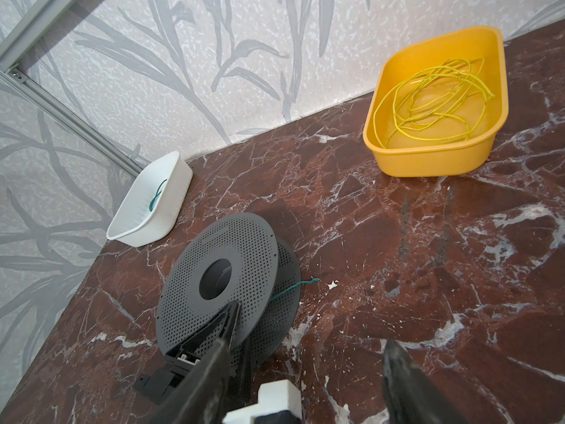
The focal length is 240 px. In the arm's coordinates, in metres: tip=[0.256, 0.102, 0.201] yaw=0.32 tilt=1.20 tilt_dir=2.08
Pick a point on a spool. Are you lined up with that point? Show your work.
Spool: at (243, 242)
Going straight down, the gripper lands at: (390, 393)
Gap right in the picture: about -0.150 m
Gap up in the picture: about 0.166 m
Picture right, in the arm's axes = (cos(yaw), sin(yaw)) = (cos(0.32), sin(0.32)) = (0.949, 0.315)
Picture up, in the arm's axes = (-sin(yaw), cos(yaw)) = (-0.315, 0.949)
Move = gap right * picture right + gap up * picture up = -0.150 * (0.949, 0.315) + 0.166 * (-0.315, 0.949) = (-0.195, 0.110) m
Target = tip + move = (0.256, 0.102) + (-0.195, 0.110) = (0.061, 0.212) m
Length of the move = sqrt((-0.195)^2 + 0.110^2) = 0.224 m
Lined up (within 0.02 m)? 0.224 >= 0.02, so no
